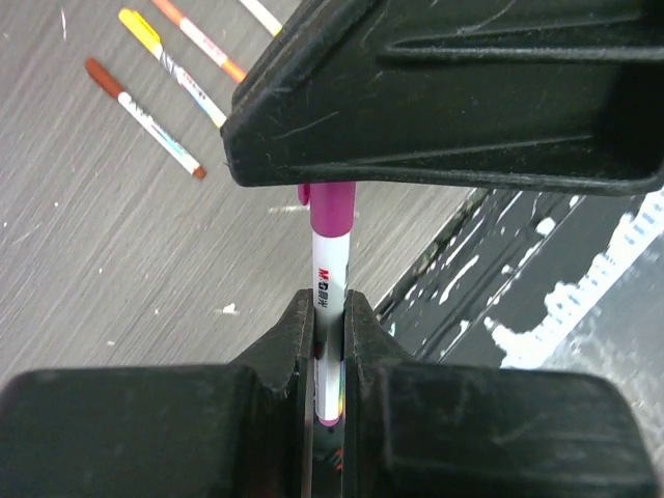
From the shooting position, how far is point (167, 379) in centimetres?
3.4

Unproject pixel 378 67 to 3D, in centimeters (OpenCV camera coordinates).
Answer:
(0.9, -3.6, 7.9)

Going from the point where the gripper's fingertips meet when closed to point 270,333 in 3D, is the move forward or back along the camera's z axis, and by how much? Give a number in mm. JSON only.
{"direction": "back", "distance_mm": 50}

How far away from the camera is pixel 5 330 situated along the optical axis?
1.269ft

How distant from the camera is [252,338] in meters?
0.368

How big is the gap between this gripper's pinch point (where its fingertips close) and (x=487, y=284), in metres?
0.239

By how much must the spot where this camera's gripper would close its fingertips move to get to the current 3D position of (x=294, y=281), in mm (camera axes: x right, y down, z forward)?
(-31, 10, 211)

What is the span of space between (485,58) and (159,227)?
0.344 metres

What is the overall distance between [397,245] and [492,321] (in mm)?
104

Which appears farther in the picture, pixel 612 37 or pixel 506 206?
pixel 506 206

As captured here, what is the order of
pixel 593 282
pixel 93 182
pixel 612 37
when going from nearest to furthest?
pixel 612 37, pixel 593 282, pixel 93 182

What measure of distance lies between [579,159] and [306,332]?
0.072 meters

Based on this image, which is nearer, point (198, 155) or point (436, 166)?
point (436, 166)

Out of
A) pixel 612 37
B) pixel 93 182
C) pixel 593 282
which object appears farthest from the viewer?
pixel 93 182

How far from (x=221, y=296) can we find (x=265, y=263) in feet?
0.166

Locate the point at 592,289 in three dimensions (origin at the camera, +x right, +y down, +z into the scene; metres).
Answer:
(0.219, 0.033, 0.338)

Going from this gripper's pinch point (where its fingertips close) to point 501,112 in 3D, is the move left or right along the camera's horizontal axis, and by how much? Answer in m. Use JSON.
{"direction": "right", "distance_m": 0.037}

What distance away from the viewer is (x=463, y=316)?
35.0 cm

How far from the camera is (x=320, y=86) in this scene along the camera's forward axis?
3.18 inches

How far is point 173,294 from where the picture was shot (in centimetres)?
37.0

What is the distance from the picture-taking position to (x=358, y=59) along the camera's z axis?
0.255 ft

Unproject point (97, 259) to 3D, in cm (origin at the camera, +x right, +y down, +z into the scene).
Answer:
(-21.7, 0.9, 37.3)

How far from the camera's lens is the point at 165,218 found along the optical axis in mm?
364

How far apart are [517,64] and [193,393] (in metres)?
0.080

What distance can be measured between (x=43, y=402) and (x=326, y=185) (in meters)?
0.078

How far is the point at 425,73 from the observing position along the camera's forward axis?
0.079 m
